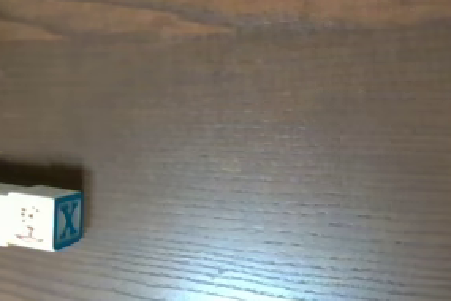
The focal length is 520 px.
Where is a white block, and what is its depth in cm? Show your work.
Position in the image: (46, 227)
Endpoints: (13, 218), (81, 218)
Size in the image = 81 - 13 = 68 px
True size ≈ 3.7 cm
Distance from the camera = focal length * true size / size in the image = 520 * 3.7 / 68 = 28.3 cm
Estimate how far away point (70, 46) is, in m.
0.30
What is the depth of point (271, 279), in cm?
27.5
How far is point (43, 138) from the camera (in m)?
0.31
